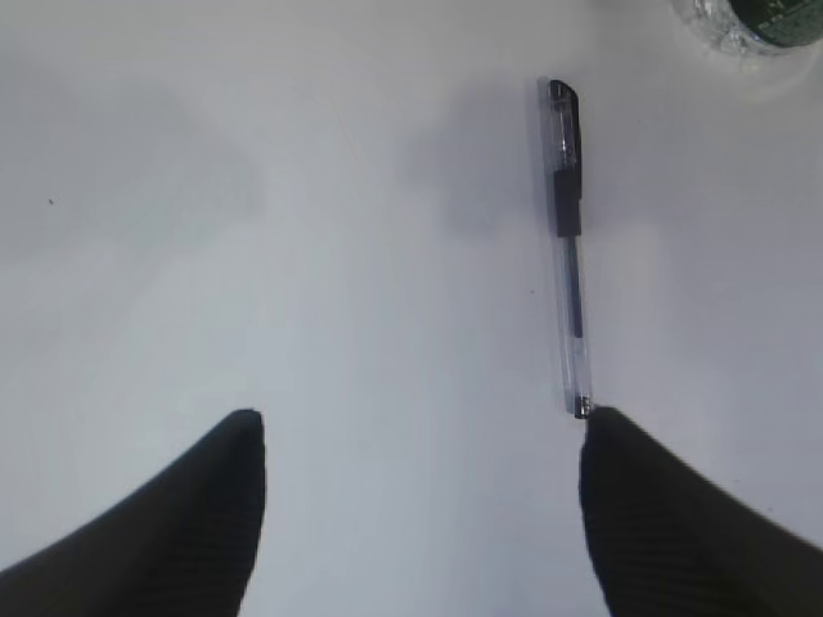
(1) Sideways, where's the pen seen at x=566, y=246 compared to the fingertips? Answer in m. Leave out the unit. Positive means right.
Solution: +0.066
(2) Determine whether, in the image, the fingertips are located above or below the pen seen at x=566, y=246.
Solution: below
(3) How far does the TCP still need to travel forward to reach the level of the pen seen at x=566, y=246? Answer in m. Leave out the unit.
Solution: 0.173
